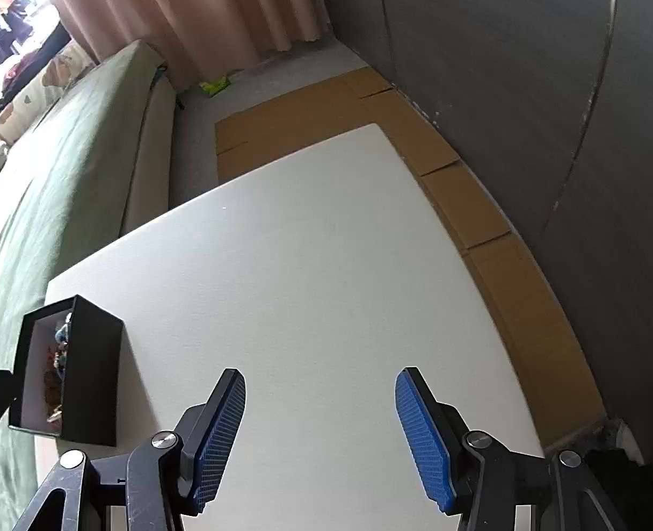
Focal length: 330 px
1. The bare table seen at (313, 256) and the spot at (240, 94): which is further from the camera? Answer in JSON.
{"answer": "spot at (240, 94)"}
2. How do the spot at (138, 140) and the spot at (389, 349) compare, which is closer to the camera? Answer in JSON.
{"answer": "spot at (389, 349)"}
3. what depth is the spot at (221, 191) at
Give it in inches. Answer in JSON.
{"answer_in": 11.7}
4. depth of the spot at (302, 86)
Give it in inches. Answer in JSON.
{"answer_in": 46.4}
5. How far off is the spot at (284, 66) from whoever took this picture? Give it in inches. Answer in JSON.
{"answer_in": 51.8}
6. The spot at (318, 236) is how far from the camera? Give it in inches. Answer in JSON.
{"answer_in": 9.5}
